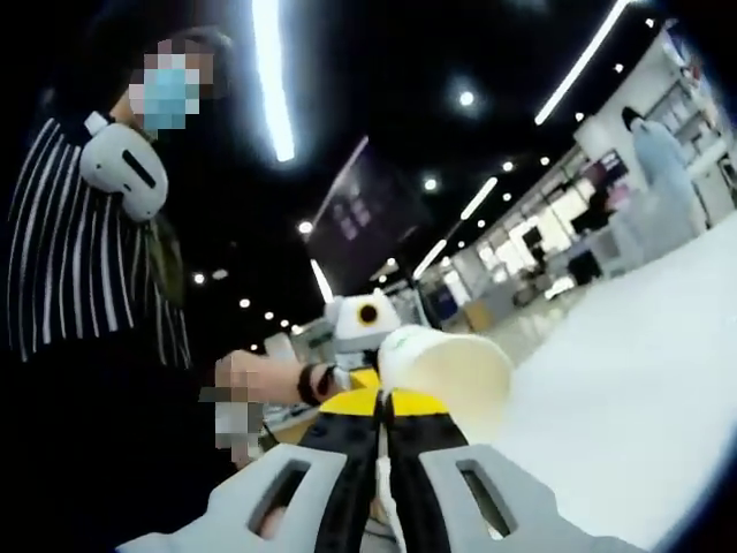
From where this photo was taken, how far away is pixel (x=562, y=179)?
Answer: 13.0 ft.
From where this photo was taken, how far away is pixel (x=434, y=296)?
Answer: 18.4 ft.
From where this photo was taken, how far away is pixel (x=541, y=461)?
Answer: 0.8 ft.
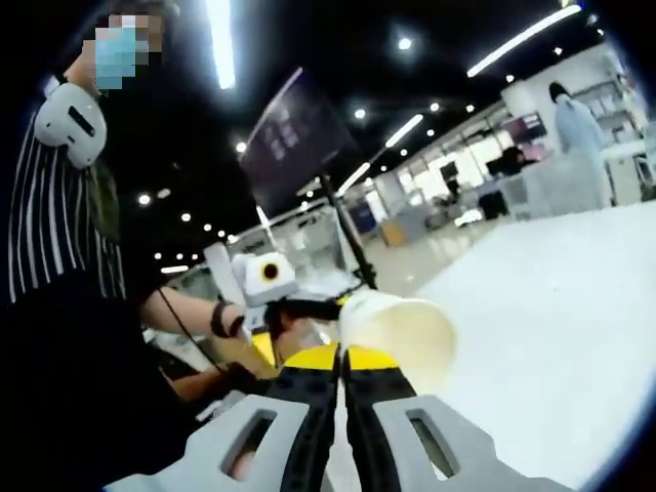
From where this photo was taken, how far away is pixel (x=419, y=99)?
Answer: 10.5 ft.
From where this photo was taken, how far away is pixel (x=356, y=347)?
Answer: 0.3 ft.
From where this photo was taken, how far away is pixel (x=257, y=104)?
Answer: 7.0 ft.
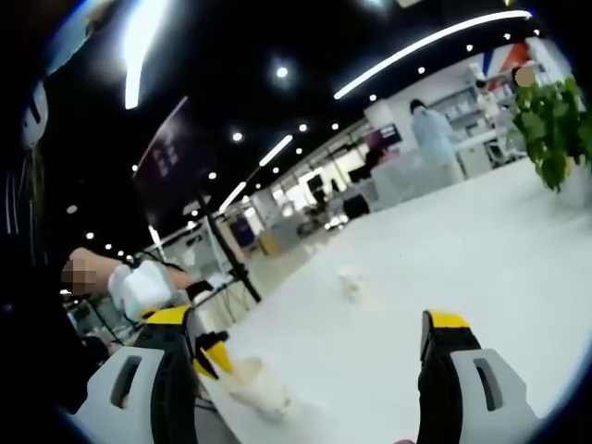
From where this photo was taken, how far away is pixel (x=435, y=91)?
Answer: 9.7 ft.
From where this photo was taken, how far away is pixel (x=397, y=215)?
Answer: 2.9 ft.
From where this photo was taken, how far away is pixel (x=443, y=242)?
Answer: 1.4 ft.
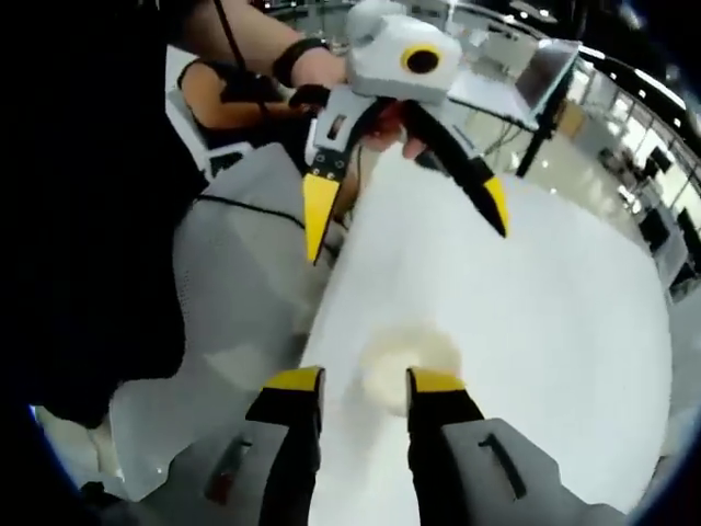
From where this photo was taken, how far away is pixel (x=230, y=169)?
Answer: 0.6 ft.
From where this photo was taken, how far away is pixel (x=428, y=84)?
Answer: 0.4 ft.
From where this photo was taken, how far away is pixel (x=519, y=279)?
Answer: 1.0 ft.
